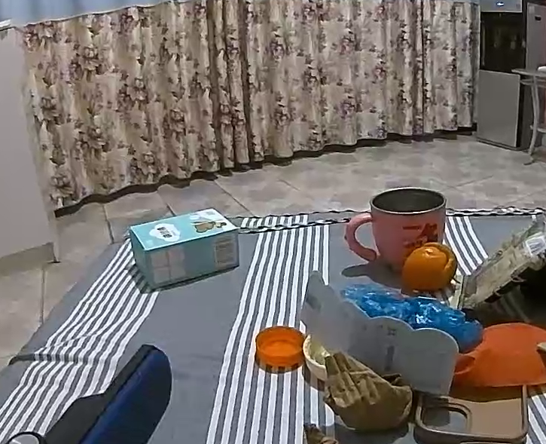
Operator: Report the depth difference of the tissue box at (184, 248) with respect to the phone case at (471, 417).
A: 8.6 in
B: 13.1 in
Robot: A
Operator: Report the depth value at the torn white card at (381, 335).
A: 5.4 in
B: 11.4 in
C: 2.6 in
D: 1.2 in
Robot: B
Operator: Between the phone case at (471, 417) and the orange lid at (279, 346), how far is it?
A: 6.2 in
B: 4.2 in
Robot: A
